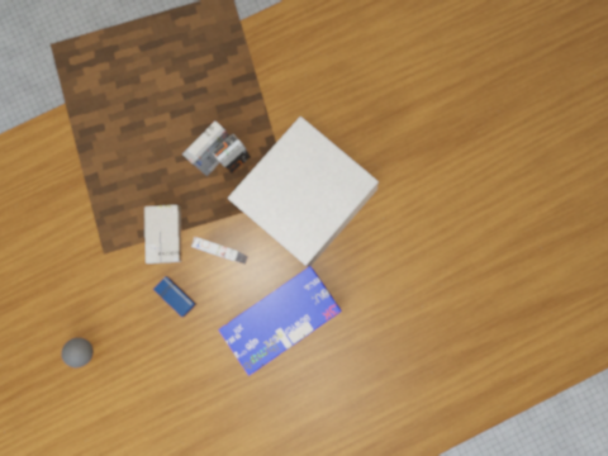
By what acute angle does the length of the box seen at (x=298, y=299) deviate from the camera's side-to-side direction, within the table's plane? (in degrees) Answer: 34
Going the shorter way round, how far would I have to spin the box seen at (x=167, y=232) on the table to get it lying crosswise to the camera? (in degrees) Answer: 87
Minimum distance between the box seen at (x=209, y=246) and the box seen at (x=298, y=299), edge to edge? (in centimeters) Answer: 6.3
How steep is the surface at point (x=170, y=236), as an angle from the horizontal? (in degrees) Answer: 0
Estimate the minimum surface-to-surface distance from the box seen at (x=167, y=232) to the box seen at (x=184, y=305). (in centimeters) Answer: 2.1
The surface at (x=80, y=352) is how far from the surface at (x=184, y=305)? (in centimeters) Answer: 15.6
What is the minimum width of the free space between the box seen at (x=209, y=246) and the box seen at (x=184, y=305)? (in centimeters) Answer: 6.4
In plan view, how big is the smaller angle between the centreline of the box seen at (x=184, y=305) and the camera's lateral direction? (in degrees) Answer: 43
